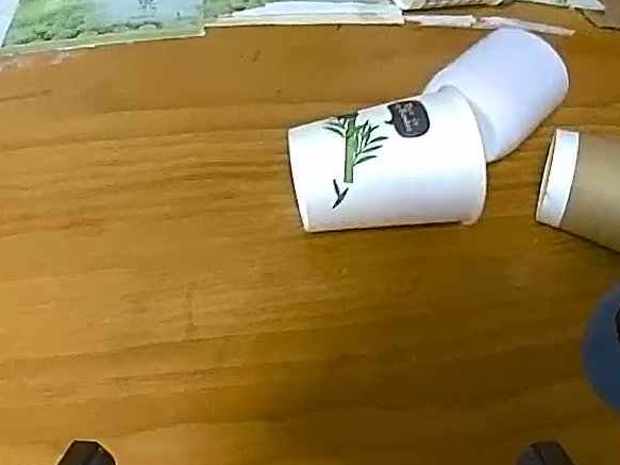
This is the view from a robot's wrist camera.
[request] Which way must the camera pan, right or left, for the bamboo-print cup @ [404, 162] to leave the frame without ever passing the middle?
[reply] left
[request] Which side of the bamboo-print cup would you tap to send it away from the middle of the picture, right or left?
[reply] left
